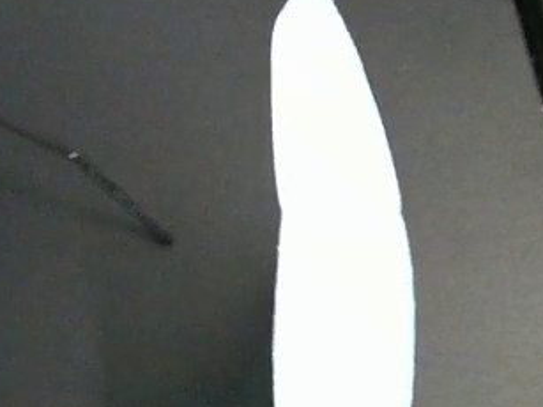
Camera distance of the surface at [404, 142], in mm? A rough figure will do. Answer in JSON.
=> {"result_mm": 291}
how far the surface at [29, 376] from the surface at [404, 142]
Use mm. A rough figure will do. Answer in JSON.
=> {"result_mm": 157}
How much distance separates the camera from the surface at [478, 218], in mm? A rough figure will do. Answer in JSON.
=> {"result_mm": 275}
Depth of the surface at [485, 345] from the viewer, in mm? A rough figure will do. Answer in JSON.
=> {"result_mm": 255}
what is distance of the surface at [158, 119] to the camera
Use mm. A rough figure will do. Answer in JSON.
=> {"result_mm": 309}
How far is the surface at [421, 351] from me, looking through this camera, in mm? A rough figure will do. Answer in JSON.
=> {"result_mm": 258}
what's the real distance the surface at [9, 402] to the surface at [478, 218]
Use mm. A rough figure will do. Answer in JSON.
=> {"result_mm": 176}
